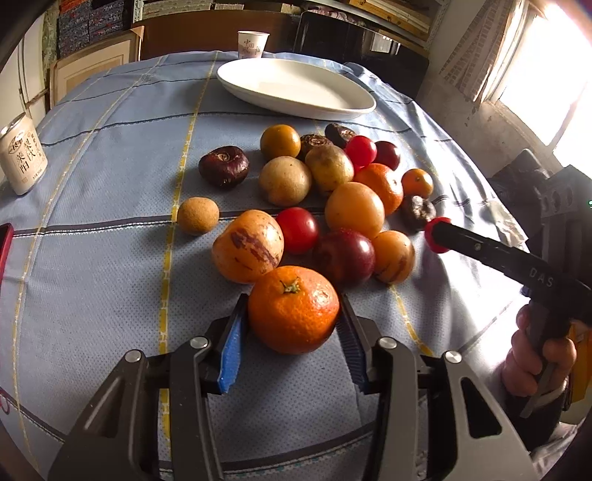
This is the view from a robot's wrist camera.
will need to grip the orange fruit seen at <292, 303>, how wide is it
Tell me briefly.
Probably around 1.6 inches.
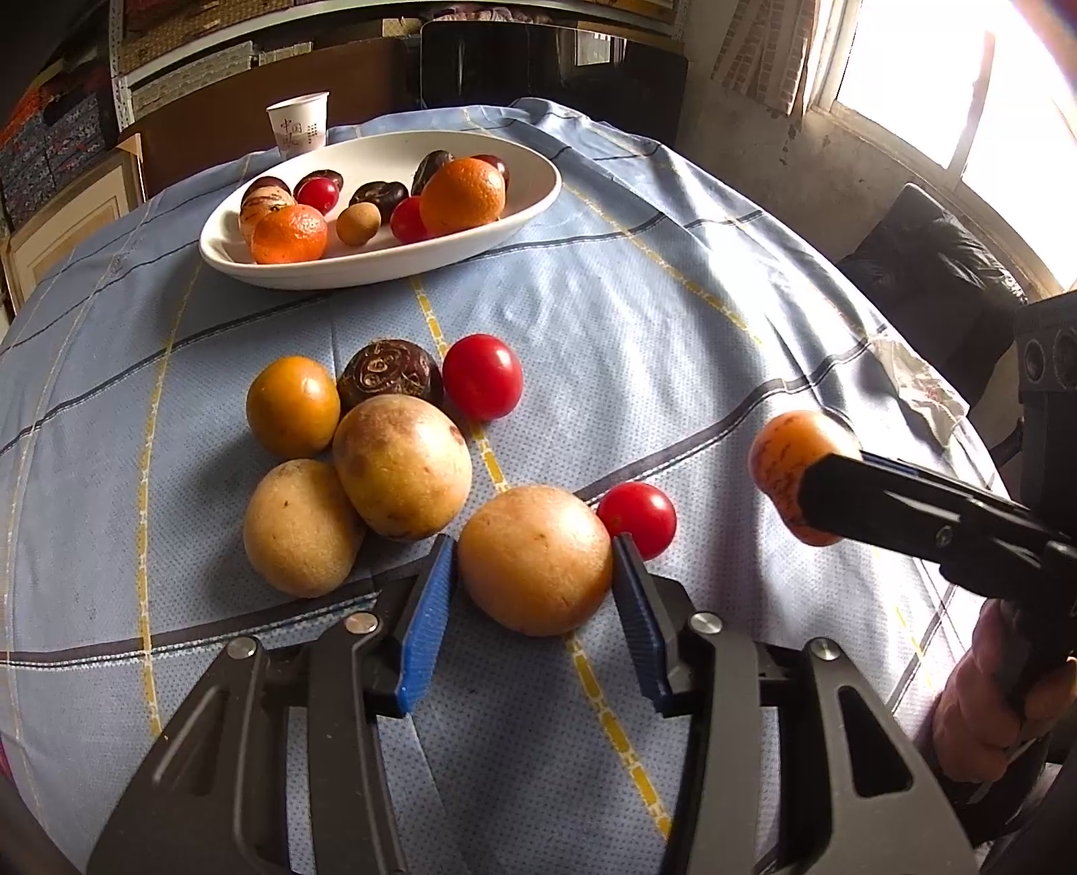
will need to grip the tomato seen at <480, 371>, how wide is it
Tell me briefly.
Probably around 1.1 inches.
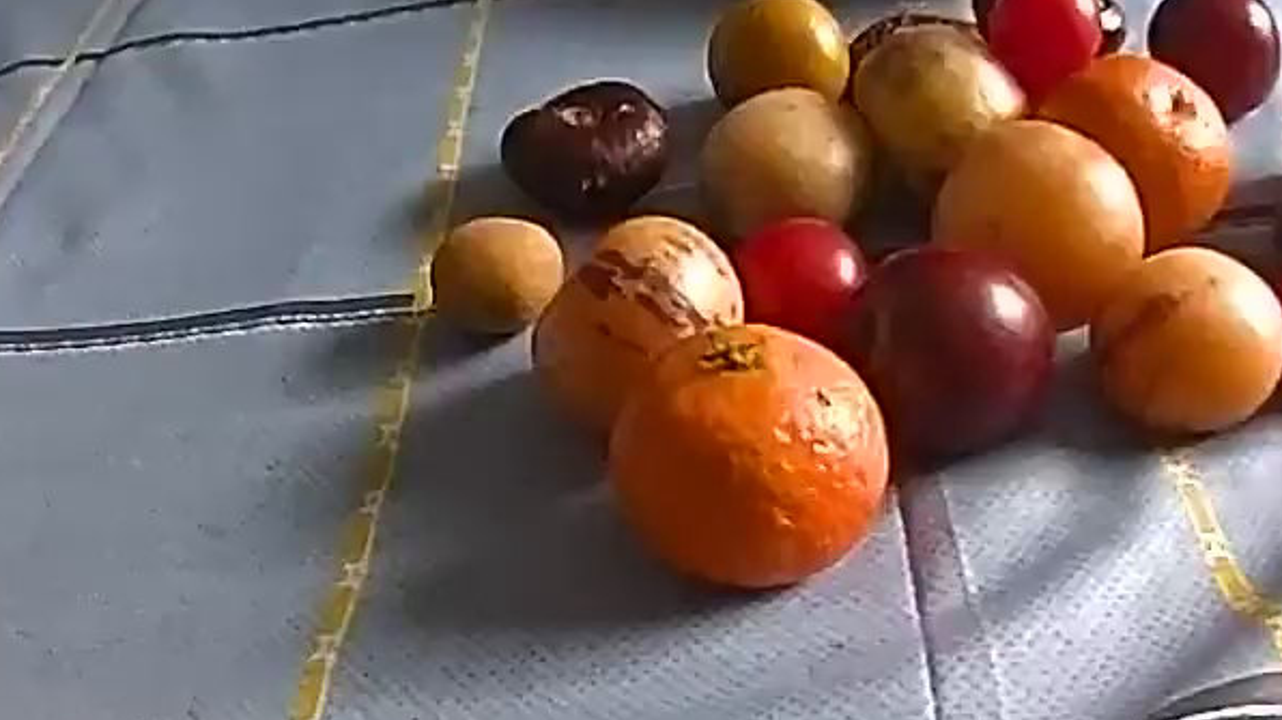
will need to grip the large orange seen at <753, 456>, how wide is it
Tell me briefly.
Probably around 1.7 inches.
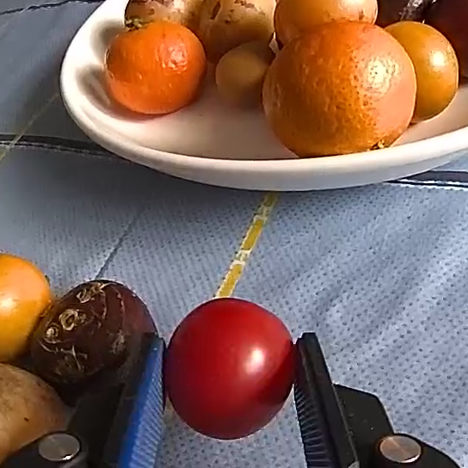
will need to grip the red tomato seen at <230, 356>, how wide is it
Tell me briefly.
Probably around 1.1 inches.
